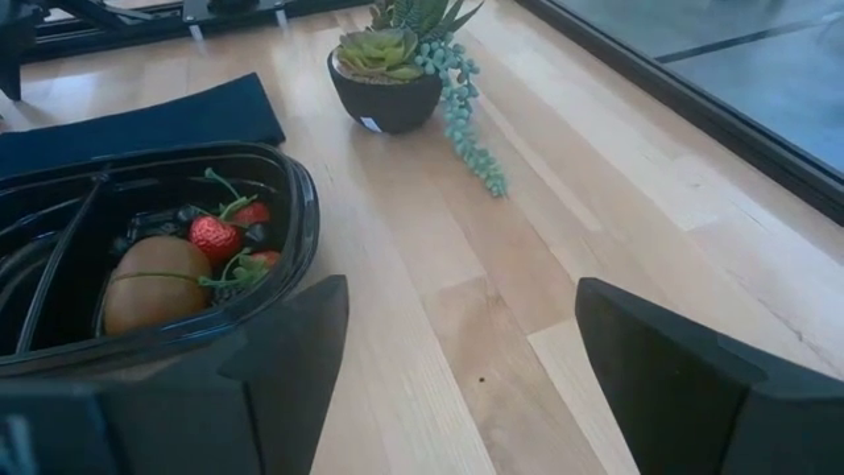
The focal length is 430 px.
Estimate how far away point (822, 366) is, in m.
0.225
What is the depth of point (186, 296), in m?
0.228
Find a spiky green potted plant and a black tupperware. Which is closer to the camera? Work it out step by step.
Spiky green potted plant: pixel (435, 70), depth ≈ 33.2 cm
Black tupperware: pixel (74, 206), depth ≈ 28.3 cm
Comparison: 28.3 < 33.2
Closer: black tupperware
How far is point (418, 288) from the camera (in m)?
0.268
